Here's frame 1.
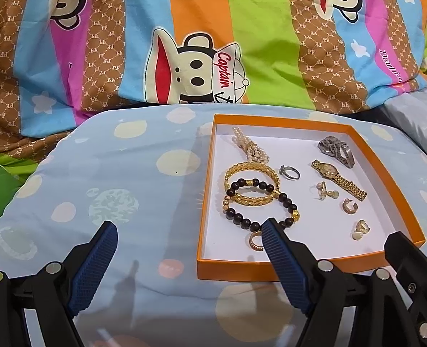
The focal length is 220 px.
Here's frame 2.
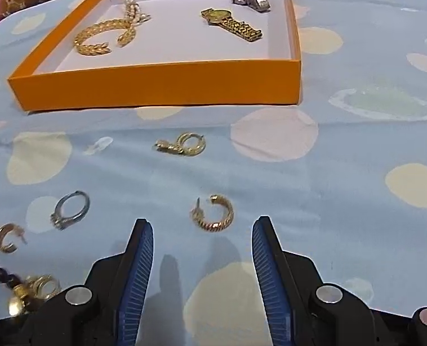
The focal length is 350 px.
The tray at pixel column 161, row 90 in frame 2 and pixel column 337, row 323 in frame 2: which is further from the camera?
The tray at pixel column 161, row 90 in frame 2
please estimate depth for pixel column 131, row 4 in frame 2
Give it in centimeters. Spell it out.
Thirty-three centimetres
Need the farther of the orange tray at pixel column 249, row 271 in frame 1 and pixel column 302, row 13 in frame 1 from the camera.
Pixel column 302, row 13 in frame 1
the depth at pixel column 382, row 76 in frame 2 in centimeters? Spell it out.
Twenty-two centimetres
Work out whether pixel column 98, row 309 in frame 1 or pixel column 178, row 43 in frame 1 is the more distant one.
Pixel column 178, row 43 in frame 1
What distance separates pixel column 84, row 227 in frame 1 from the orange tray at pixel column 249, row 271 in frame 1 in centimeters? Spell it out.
Fifteen centimetres
